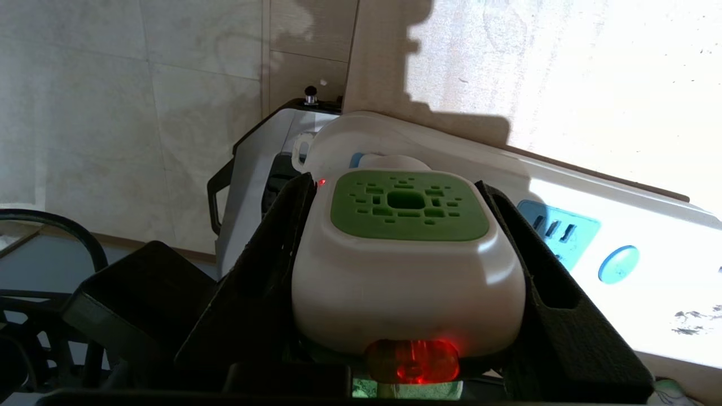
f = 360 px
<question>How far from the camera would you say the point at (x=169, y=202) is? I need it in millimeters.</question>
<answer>1257 mm.</answer>
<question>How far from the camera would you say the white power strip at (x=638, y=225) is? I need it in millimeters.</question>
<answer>161 mm.</answer>
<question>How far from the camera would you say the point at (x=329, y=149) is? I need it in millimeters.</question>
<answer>137 mm.</answer>
